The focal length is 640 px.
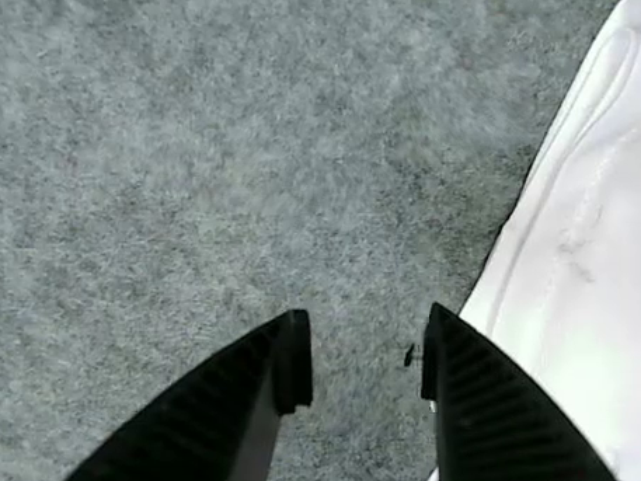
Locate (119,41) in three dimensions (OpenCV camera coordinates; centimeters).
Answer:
(-5.1, -5.1, 16.3)

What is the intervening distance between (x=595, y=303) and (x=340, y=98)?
9.3 centimetres

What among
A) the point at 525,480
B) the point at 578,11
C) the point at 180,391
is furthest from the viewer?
the point at 578,11

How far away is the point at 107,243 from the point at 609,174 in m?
0.14

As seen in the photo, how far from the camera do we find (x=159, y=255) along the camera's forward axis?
18.3 cm

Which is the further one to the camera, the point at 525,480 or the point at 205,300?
the point at 205,300

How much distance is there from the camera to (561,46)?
160 mm

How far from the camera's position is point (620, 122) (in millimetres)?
165

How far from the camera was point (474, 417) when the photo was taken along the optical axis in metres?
0.10

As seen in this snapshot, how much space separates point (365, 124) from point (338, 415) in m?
0.09

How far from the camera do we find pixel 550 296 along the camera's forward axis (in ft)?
0.59

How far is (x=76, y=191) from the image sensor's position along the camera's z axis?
0.18 m

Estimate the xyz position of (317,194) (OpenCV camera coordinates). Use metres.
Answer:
(-0.001, -0.013, 0.175)

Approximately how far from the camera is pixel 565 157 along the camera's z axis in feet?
0.55

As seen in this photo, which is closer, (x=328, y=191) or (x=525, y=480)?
(x=525, y=480)

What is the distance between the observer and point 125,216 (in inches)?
7.06

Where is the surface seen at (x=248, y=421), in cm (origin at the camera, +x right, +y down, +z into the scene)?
(-1.1, 2.8, 10.0)

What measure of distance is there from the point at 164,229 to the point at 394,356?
7.7cm

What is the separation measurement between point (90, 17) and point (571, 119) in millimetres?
126

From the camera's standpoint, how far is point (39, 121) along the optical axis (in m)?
0.17

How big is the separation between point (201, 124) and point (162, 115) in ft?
0.03

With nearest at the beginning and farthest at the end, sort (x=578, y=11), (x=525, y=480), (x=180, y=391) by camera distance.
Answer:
(x=525, y=480), (x=180, y=391), (x=578, y=11)

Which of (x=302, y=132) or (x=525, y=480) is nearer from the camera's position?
(x=525, y=480)
